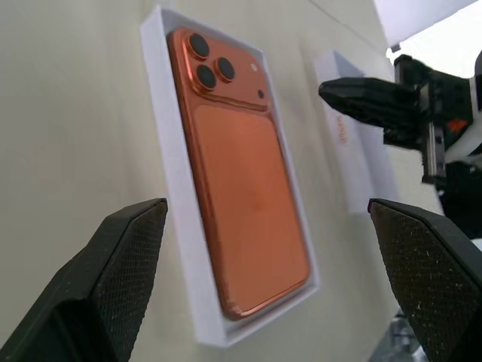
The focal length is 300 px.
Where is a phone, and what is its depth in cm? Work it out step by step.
Pixel: (257, 246)
Edge pixels: (210, 37), (269, 304)
Size in the image = sqrt((269 - 210)**2 + (304 - 37)**2) = 273 px
Physical size ~ 15.7 cm
Depth = focal length * physical size / size in the image = 300 * 15.7 / 273 = 17.3 cm
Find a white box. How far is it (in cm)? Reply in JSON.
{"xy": [213, 329], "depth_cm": 13.5}
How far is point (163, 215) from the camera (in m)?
0.102
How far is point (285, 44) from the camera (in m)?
0.302
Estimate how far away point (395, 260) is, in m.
0.085
